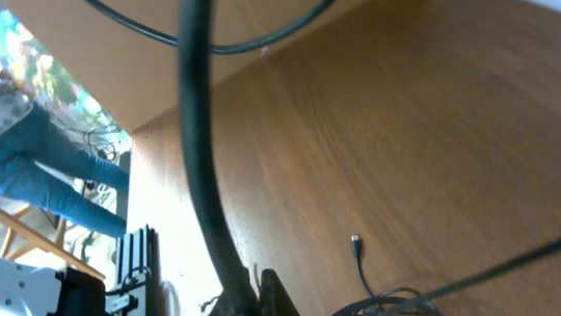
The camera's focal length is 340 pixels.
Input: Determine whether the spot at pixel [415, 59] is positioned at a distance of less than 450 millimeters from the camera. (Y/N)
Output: N
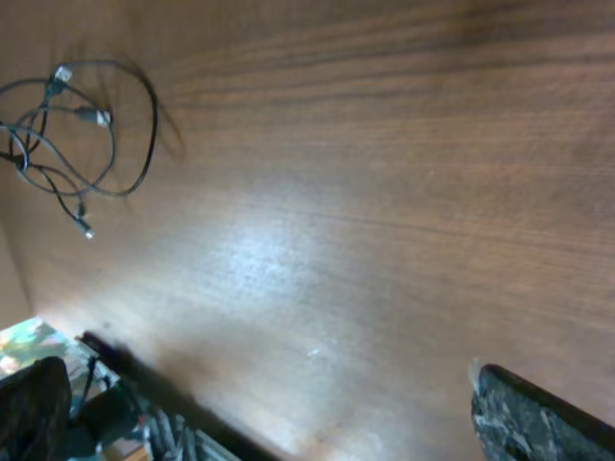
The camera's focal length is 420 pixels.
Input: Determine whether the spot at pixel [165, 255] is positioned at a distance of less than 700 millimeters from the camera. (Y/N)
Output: Y
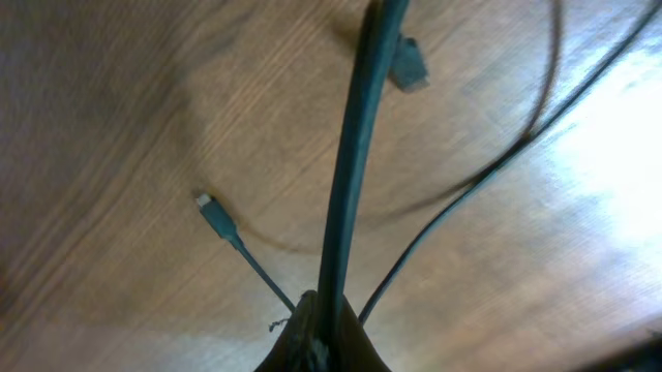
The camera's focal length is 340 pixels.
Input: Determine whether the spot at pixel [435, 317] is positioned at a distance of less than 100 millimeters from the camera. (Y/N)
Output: N
